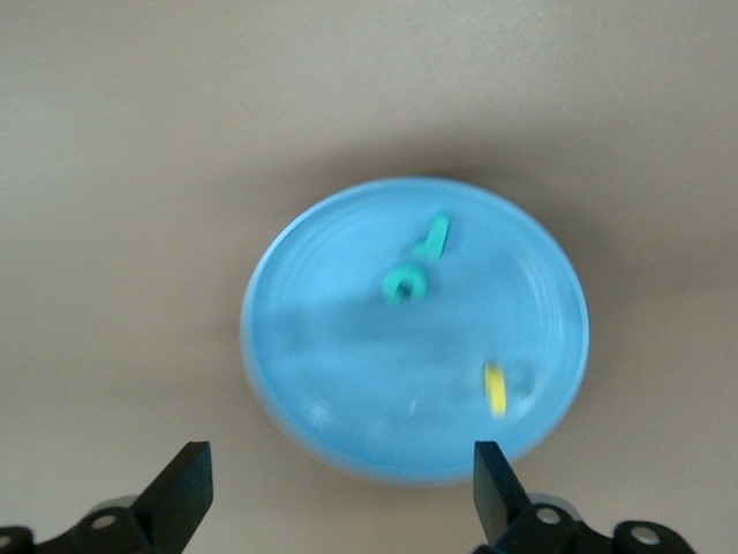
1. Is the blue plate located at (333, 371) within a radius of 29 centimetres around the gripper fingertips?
yes
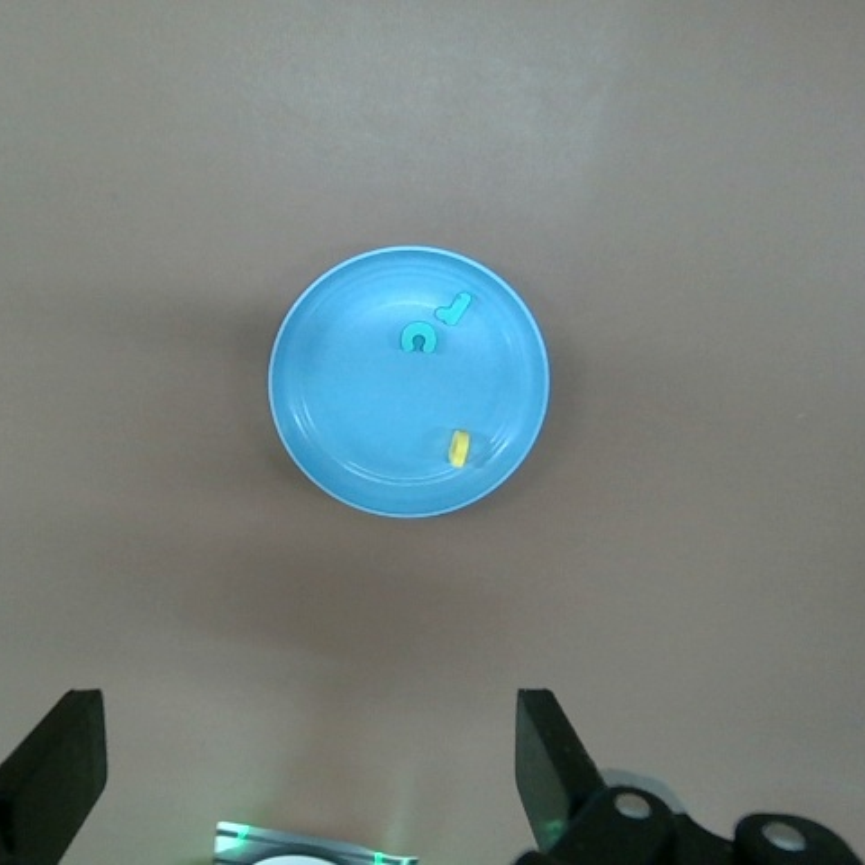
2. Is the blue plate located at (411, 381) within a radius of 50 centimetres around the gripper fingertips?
yes
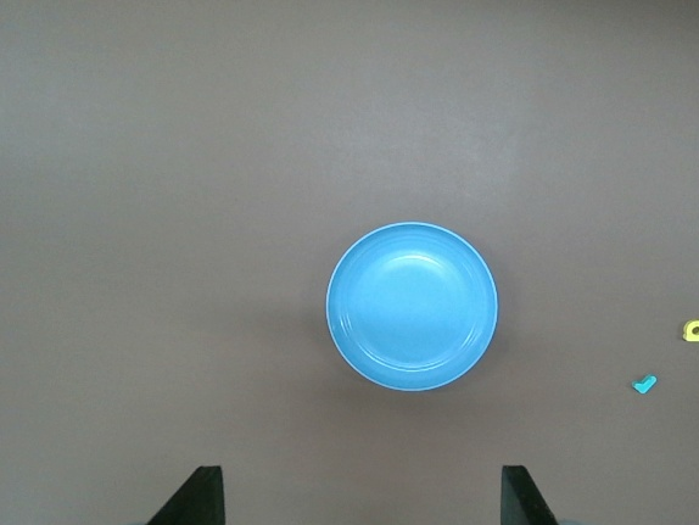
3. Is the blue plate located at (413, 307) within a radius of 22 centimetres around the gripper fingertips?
no
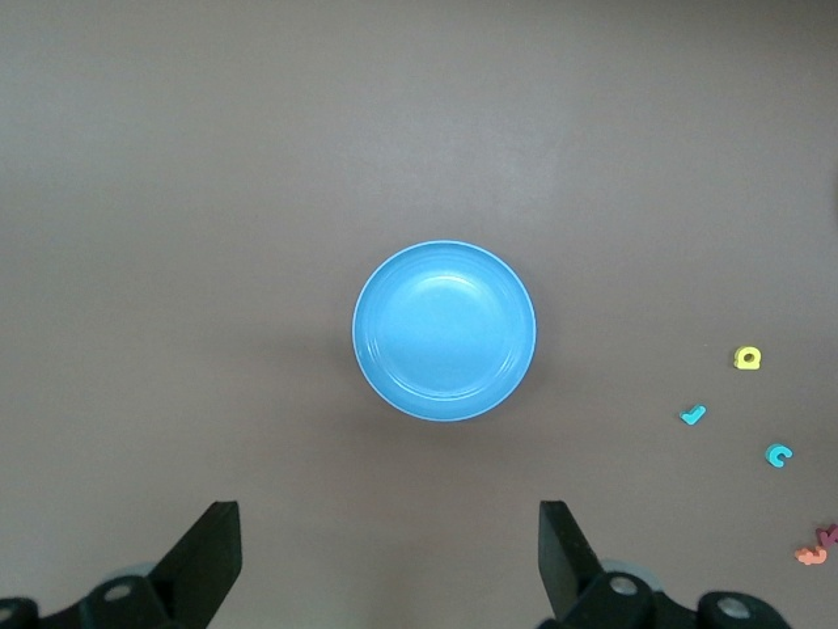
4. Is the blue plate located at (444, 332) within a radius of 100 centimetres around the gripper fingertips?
yes
